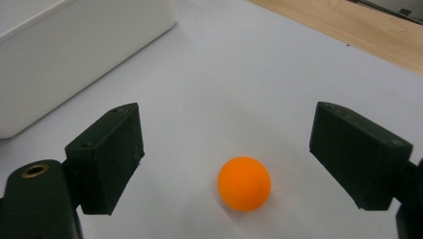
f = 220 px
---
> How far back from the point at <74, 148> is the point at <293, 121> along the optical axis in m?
About 0.142 meters
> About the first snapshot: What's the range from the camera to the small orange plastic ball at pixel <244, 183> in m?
About 0.155 meters
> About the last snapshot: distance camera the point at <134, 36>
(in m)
About 0.273 meters
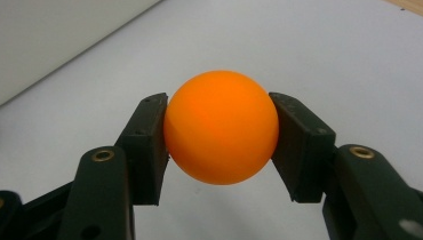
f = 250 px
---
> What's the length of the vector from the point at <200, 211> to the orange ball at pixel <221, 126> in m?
About 0.116 meters
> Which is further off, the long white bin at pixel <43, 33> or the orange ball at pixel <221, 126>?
The long white bin
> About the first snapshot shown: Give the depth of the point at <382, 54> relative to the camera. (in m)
About 0.257 meters
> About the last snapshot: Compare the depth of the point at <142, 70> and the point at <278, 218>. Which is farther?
The point at <142, 70>
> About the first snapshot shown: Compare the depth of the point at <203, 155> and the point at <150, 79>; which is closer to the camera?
The point at <203, 155>
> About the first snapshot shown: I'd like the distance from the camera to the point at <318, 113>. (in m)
About 0.093 meters
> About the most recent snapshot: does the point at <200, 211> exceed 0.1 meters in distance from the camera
Yes
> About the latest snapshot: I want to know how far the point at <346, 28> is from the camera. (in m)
About 0.237 meters
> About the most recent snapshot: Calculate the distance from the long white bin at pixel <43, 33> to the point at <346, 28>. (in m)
About 0.278 meters
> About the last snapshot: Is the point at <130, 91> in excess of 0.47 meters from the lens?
No
